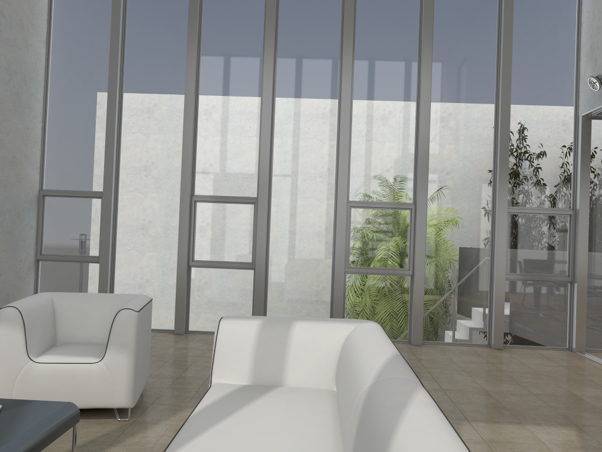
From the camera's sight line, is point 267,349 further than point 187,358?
No

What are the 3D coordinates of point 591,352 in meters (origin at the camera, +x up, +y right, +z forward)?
(-1.44, 3.30, 5.94)

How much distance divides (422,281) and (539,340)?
1.52m

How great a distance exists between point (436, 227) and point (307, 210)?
1.51 m

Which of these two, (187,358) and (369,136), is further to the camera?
(369,136)

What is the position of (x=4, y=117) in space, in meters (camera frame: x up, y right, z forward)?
(1.14, -3.12, 5.48)

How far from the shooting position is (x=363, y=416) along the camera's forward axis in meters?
1.61

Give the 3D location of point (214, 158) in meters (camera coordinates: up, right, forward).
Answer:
(0.80, -1.02, 6.18)

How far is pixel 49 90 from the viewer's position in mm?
6268

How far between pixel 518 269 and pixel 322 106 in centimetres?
296

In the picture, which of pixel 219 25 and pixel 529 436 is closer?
pixel 529 436

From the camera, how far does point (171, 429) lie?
3.12m

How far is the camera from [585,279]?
5892 mm

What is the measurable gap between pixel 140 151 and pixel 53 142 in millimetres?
1068

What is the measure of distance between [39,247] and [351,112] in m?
4.03

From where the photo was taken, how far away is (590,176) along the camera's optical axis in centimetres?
603

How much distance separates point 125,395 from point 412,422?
2359 mm

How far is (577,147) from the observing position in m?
6.00

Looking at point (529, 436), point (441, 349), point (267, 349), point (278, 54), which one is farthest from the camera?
point (278, 54)

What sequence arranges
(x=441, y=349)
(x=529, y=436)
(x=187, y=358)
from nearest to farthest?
1. (x=529, y=436)
2. (x=187, y=358)
3. (x=441, y=349)

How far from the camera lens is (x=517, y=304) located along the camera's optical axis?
6024mm

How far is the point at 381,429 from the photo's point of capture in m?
1.39

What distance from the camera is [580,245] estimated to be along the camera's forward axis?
5.90 meters
